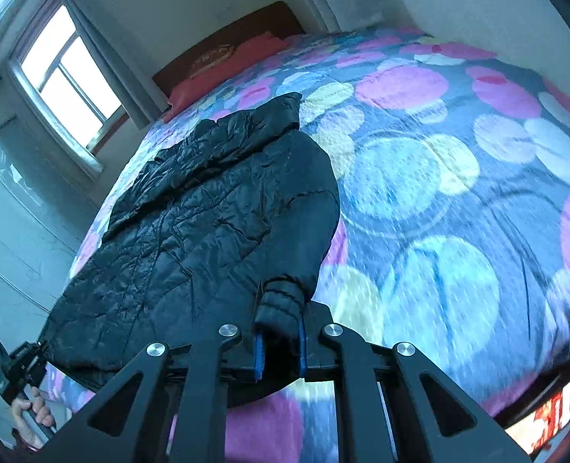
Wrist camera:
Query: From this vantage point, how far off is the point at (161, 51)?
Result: roughly 1.289 m
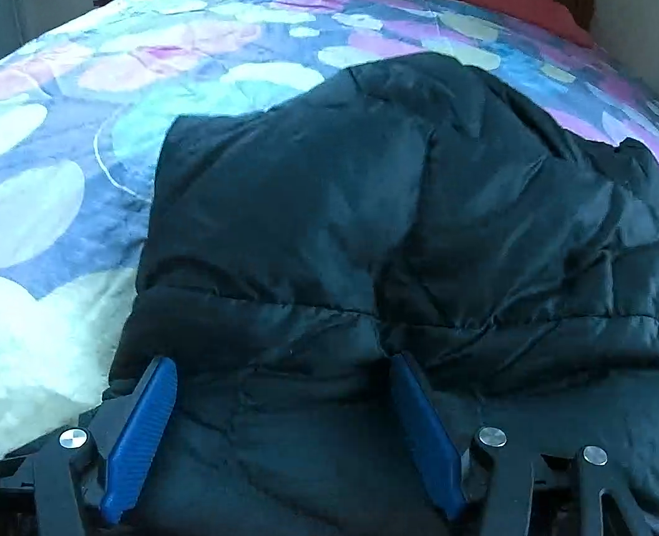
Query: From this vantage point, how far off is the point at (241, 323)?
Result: roughly 0.106 m
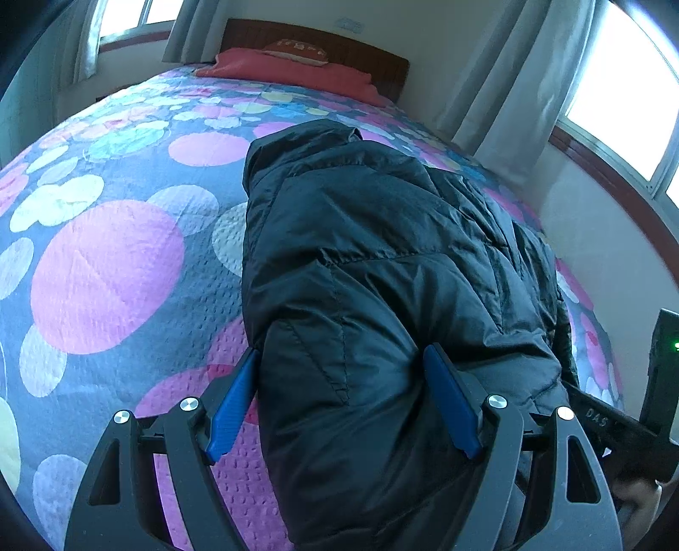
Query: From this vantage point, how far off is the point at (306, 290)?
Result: roughly 0.108 m
